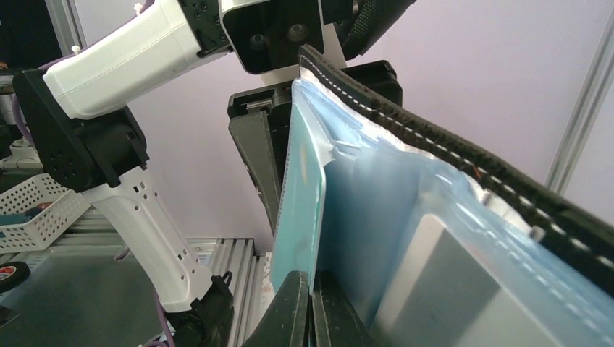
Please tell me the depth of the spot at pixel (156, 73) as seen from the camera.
0.276 meters
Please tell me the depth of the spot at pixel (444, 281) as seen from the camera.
0.070 meters
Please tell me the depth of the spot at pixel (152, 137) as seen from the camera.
0.656 meters
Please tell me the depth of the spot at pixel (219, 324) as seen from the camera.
0.442 meters
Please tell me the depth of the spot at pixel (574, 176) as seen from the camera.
0.694 meters
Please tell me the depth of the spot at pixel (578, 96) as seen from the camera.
0.646 meters
